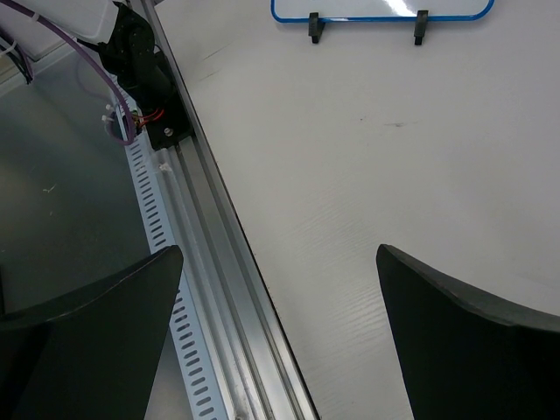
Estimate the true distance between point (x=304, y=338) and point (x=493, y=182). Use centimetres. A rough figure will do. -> Approx. 27cm
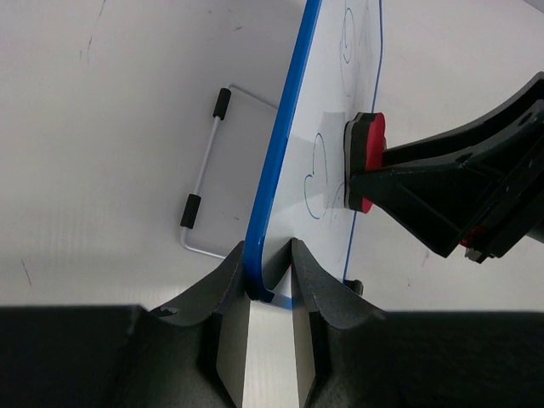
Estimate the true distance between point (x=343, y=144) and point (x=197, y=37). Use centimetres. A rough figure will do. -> Approx. 16cm
